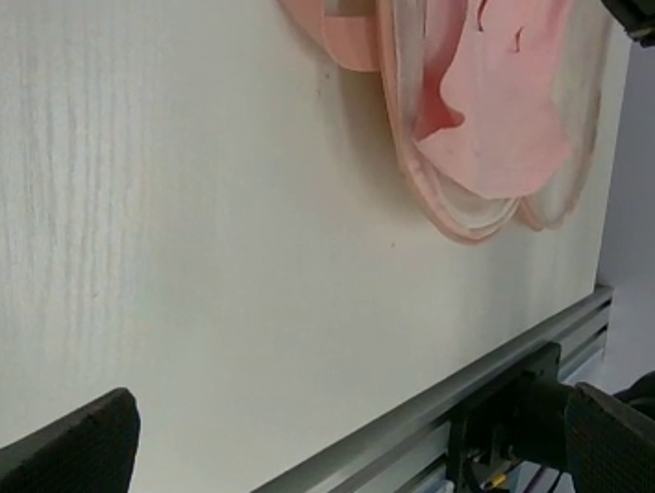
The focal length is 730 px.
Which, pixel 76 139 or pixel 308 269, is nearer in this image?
pixel 76 139

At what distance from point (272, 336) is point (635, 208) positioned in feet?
1.926

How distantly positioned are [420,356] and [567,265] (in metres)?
0.271

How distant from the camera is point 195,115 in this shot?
9.38 inches

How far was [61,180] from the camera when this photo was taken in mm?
201

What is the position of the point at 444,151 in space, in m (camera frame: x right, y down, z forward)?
(0.049, -0.039, 0.308)

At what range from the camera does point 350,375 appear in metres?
0.346

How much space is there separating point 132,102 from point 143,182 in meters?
0.023

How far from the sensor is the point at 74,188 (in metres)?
0.204

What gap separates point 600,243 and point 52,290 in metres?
0.619

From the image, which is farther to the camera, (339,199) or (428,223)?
(428,223)

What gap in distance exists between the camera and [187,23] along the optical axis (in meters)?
0.230

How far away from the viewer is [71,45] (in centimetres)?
19.8

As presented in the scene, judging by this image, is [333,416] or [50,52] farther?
[333,416]

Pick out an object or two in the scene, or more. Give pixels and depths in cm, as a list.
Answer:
- bra (509, 67): 35.7 cm

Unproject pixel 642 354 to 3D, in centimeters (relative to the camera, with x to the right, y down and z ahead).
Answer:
(34.7, 11.9, 77.6)

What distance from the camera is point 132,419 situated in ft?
0.476

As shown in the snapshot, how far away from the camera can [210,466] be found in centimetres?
26.9
